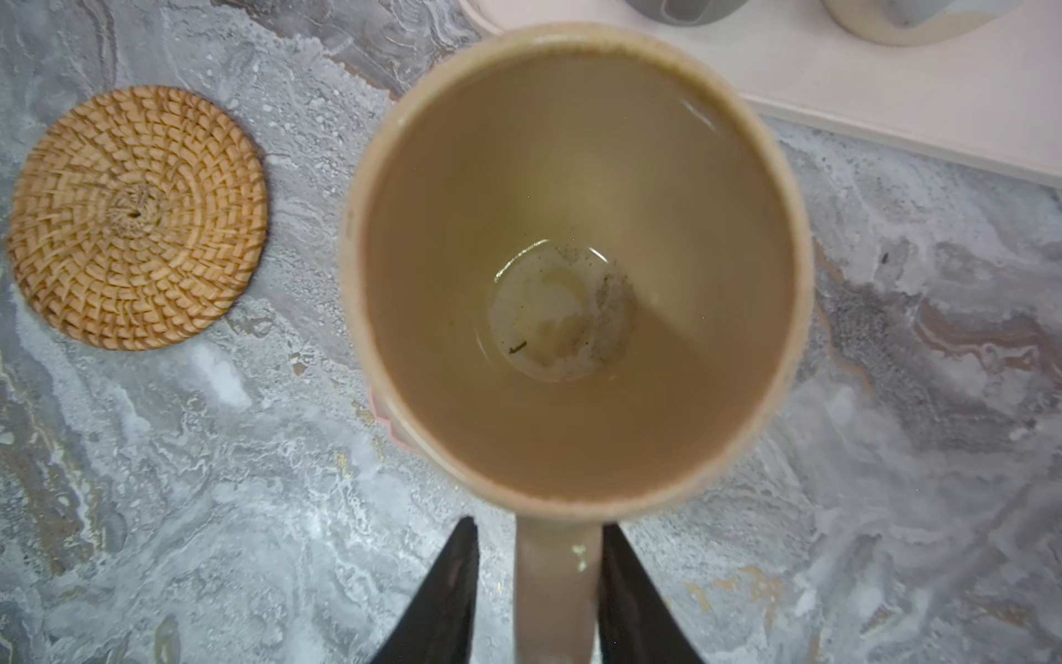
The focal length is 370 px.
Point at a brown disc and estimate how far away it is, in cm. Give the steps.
Pixel: (138, 236)
Edge pixels: (120, 348), (157, 87)
Size in pixels = sqrt((157 - 120)^2 + (348 - 87)^2) = 264 px
Real size: about 11.7 cm
Distance from the camera = focal length * real size / size in pixels = 370 * 11.7 / 264 = 16.4 cm
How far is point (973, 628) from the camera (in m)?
0.159
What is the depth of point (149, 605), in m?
0.158
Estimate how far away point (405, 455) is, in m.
0.166
